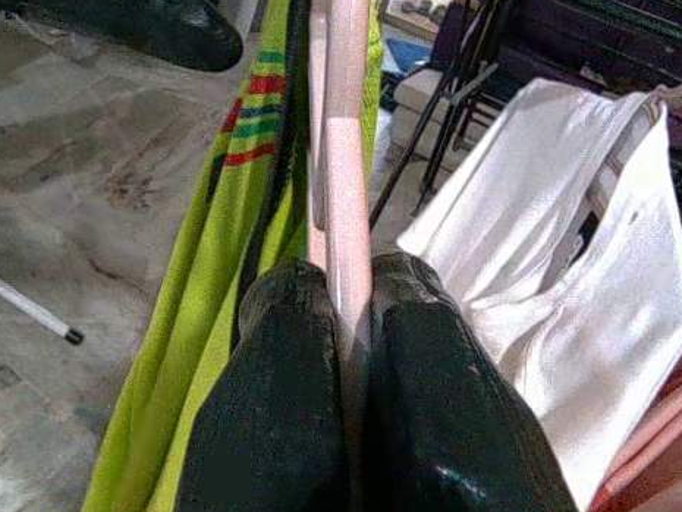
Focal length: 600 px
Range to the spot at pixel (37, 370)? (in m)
0.993 m
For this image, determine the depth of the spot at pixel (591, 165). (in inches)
23.7 in
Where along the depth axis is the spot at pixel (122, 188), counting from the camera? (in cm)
144.7 cm
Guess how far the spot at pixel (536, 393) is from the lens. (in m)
0.587 m
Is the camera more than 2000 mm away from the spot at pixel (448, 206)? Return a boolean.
false
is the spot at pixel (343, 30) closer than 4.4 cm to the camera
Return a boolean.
false
